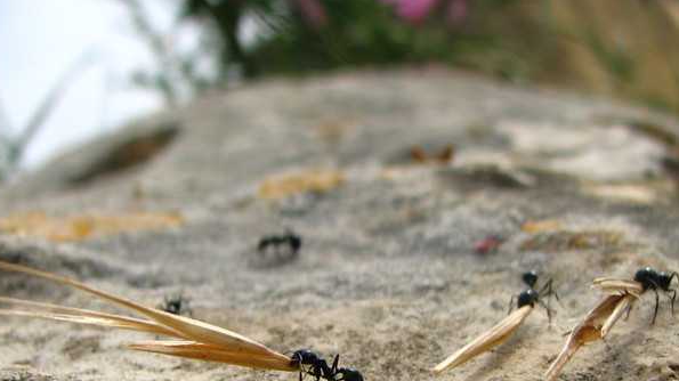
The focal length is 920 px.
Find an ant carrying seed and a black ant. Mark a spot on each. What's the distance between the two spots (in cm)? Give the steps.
Ant carrying seed: pixel (506, 323), depth ~ 10.8 cm
Black ant: pixel (324, 373), depth ~ 10.2 cm
Offset across the image ~ 2.1 cm
Depth offset = 10.8 - 10.2 = 0.6 cm
Total distance = sqrt(offset across the image**2 + depth offset**2) = sqrt(2.1**2 + 0.6**2) = 2.2 cm
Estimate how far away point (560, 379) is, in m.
0.101
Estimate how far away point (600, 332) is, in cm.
10.3
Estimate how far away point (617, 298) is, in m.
0.107
